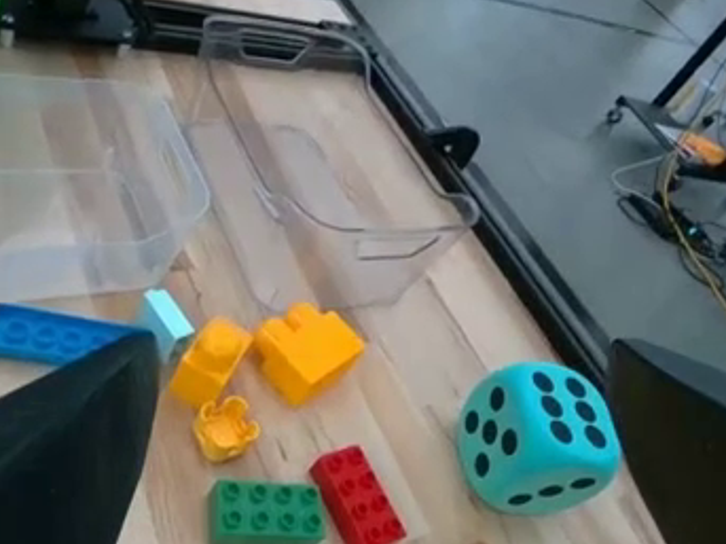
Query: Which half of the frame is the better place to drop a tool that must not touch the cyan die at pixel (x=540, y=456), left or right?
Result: Left
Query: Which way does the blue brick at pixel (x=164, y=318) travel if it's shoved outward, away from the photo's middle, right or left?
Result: Left
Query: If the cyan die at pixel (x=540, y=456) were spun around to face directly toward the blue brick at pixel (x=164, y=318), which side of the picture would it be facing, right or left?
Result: Left
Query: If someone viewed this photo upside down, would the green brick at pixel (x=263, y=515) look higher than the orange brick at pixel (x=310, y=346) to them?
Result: Yes
